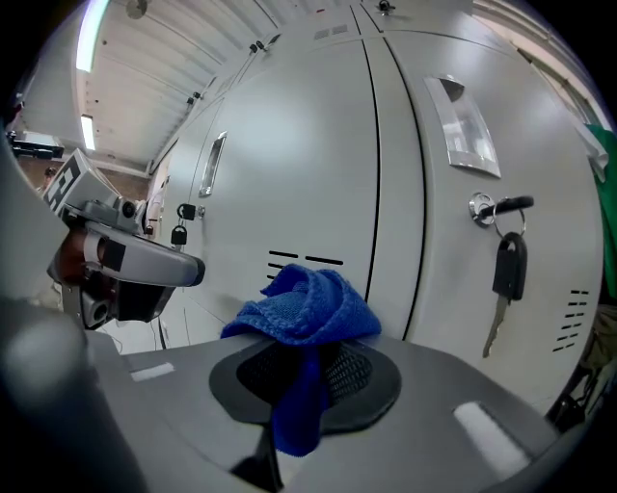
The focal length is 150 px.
Along the camera's viewing axis, point (354, 328) is 77 millimeters out.
A string stretched from point (282, 255) to point (354, 328) would measure 77 millimeters.
The range from the camera to point (282, 255) is 120 millimeters.
